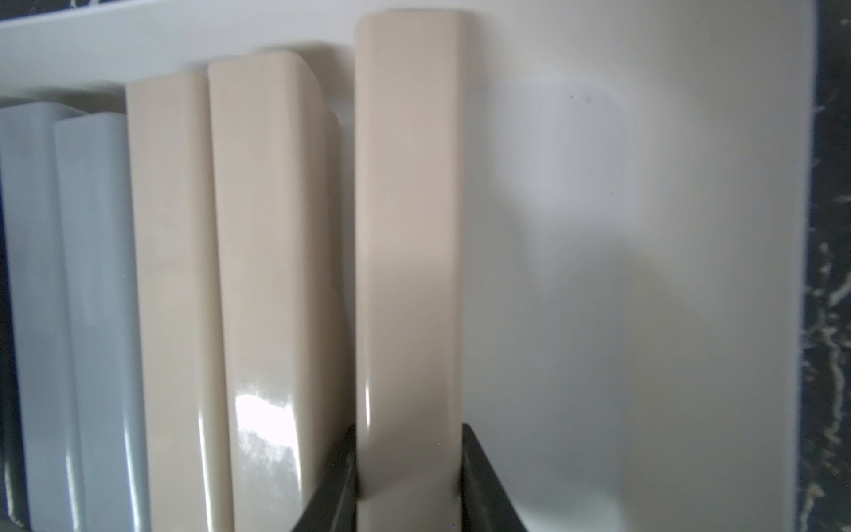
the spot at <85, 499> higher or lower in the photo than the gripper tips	lower
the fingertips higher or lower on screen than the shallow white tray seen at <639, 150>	lower
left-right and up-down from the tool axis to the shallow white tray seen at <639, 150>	7 cm to the right / 8 cm up
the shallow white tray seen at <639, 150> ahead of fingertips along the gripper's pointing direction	4 cm
